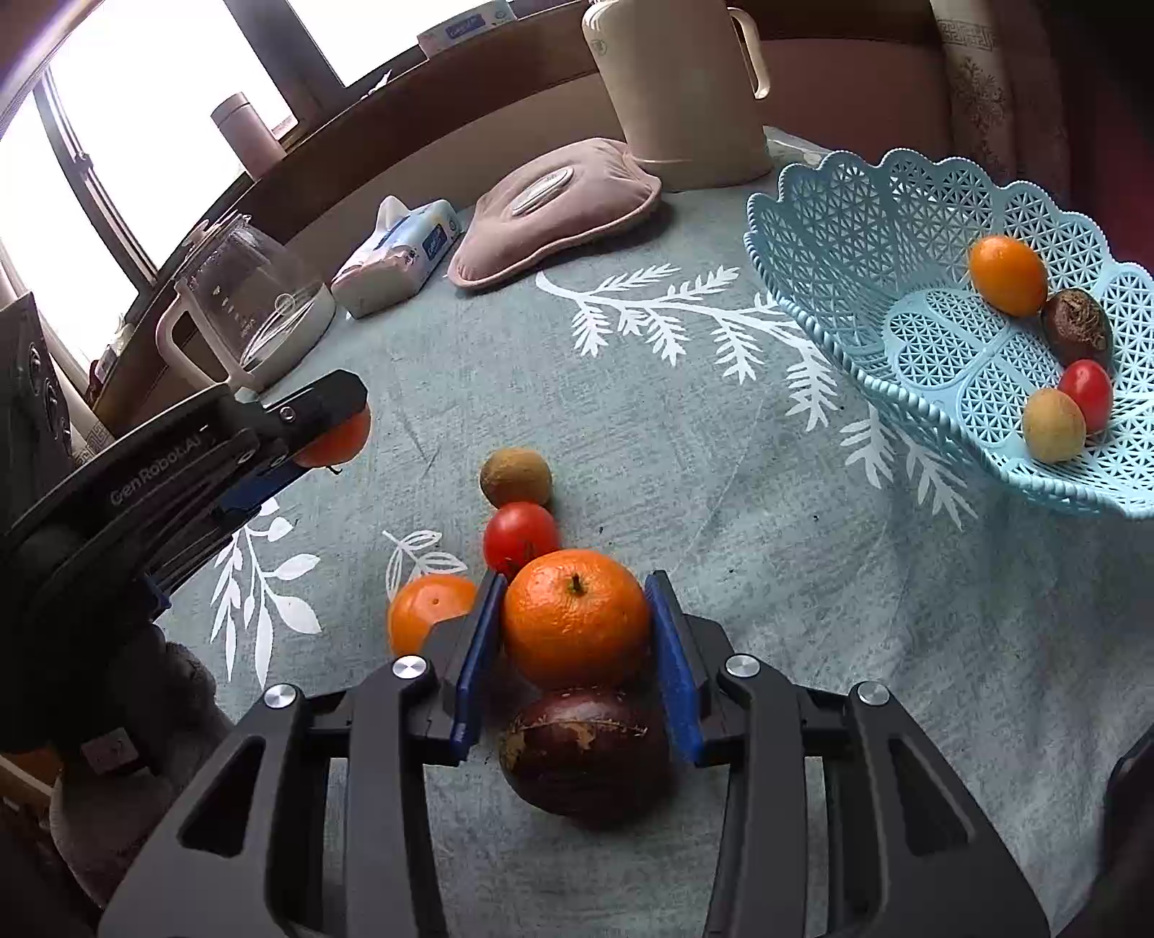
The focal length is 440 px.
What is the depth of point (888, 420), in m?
0.128
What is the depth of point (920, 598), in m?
0.095
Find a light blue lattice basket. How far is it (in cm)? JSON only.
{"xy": [859, 249], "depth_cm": 16.1}
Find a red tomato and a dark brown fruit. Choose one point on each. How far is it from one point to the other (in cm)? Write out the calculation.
Red tomato: pixel (523, 532), depth ≈ 13.7 cm
Dark brown fruit: pixel (578, 753), depth ≈ 8.1 cm
Offset across the image ≈ 4.4 cm
Depth offset = 13.7 - 8.1 = 5.6 cm
Distance = √(offset across the image² + depth offset²) = √(4.4² + 5.6²) = 7.1 cm
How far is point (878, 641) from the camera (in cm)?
9.5
